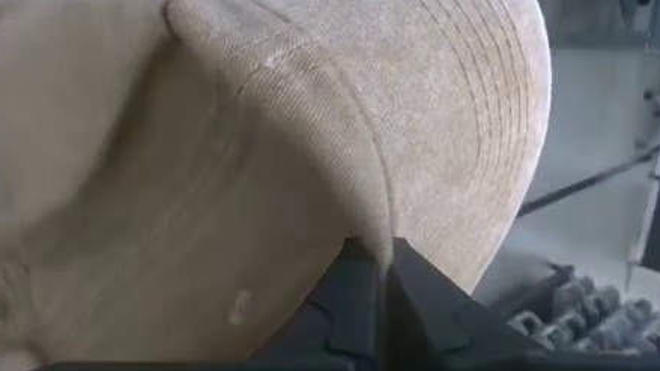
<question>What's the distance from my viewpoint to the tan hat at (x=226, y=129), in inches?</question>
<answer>The camera is 4.3 in from the tan hat at (x=226, y=129).</answer>
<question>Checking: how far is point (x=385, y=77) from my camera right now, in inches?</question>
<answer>The camera is 4.3 in from point (x=385, y=77).</answer>
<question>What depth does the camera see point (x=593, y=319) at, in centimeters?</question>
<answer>Looks like 263.9 cm.</answer>
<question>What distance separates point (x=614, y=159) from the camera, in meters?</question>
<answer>Looks like 3.292 m.</answer>
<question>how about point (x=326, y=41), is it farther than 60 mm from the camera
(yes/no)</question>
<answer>Yes.</answer>
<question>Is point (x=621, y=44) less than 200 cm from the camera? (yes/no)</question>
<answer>No.</answer>
